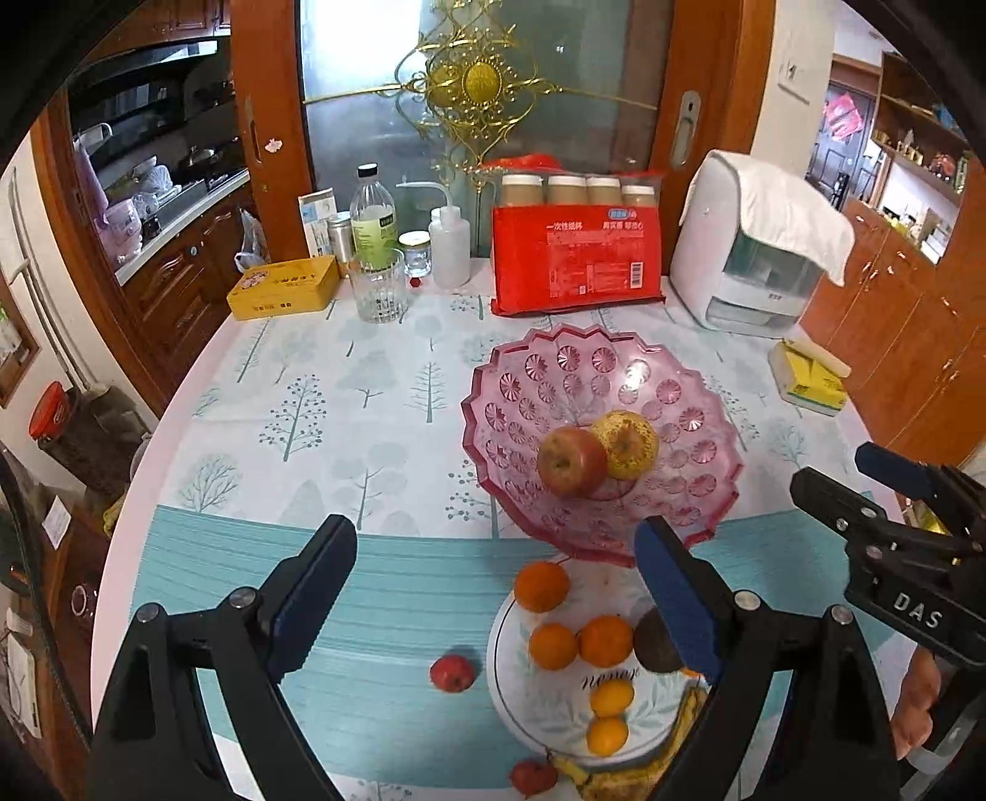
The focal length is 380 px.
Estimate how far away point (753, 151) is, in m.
0.426
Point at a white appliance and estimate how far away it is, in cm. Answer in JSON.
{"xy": [752, 246], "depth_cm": 41.7}
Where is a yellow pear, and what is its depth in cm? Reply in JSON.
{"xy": [627, 445], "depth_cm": 33.7}
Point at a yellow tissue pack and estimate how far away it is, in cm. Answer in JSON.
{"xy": [808, 375], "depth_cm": 42.6}
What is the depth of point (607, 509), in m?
0.342
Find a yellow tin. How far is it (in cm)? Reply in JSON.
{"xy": [283, 286], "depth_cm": 50.4}
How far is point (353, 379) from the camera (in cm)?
44.6
